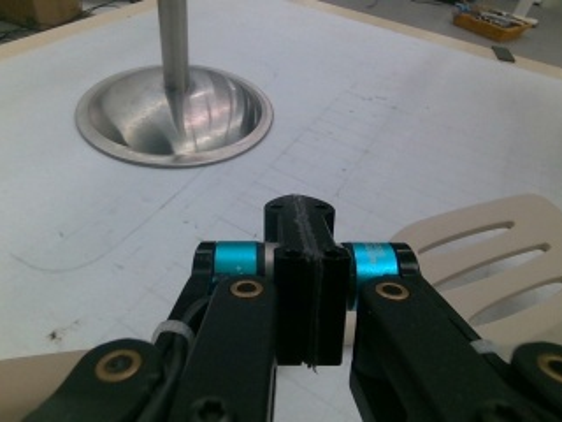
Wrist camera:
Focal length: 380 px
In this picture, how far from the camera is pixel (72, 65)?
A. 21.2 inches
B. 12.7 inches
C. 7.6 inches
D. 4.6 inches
B
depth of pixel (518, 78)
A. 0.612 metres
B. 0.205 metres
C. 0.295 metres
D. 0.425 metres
D
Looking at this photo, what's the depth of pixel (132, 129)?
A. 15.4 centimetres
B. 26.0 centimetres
B
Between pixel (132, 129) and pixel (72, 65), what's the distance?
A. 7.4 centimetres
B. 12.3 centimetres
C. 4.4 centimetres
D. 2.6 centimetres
B
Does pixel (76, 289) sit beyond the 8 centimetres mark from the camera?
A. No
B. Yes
B
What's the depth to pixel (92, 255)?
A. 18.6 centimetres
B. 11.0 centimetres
A
